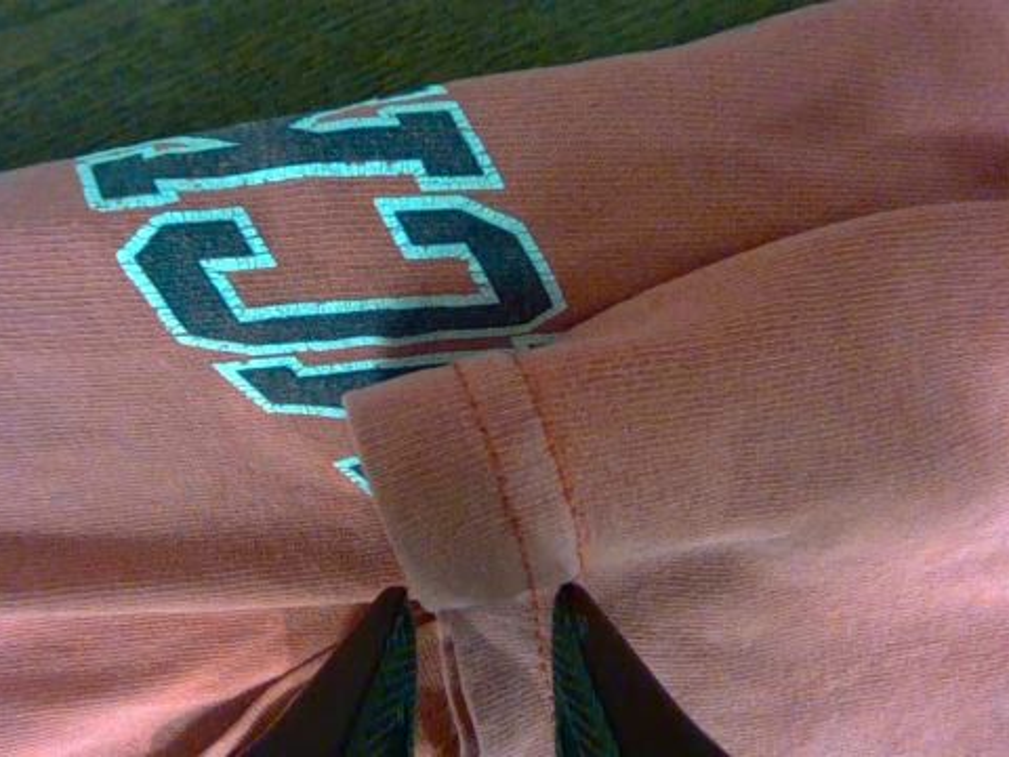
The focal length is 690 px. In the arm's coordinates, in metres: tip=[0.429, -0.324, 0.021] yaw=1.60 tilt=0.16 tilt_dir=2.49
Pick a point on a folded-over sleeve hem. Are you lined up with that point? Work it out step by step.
Folded-over sleeve hem: at (469, 474)
Where the gripper would land: (484, 621)
Gap right in the image: about -0.002 m
Gap up in the image: about 0.025 m
Image right, in the arm's axes = (cos(yaw), sin(yaw)) = (cos(1.60), sin(1.60)) = (-0.029, 1.000)
Image up, in the arm's axes = (-sin(yaw), cos(yaw)) = (-1.000, -0.029)
Move = gap right * image right + gap up * image up = -0.002 * (-0.029, 1.000) + 0.025 * (-1.000, -0.029) = (-0.025, -0.003) m
New position = tip + move = (0.429, -0.324) + (-0.025, -0.003) = (0.404, -0.327) m
Length of the move = sqrt((-0.025)^2 + (-0.003)^2) = 0.025 m
Lined up (within 0.02 m)? 0.025 >= 0.02, so no
